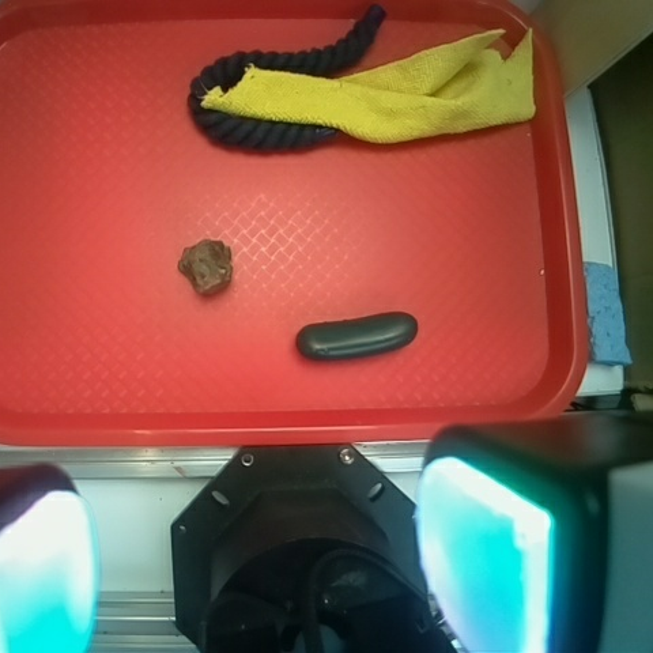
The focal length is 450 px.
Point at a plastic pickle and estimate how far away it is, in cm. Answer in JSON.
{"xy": [358, 336], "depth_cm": 27.1}
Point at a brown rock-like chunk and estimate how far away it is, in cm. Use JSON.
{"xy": [207, 267], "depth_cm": 26.5}
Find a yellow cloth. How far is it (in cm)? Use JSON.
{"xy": [393, 97], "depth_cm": 27.8}
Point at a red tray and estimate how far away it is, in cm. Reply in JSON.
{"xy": [64, 206], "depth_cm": 29.0}
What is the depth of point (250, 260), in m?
0.291
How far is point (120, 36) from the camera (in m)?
0.297
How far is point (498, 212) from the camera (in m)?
0.297
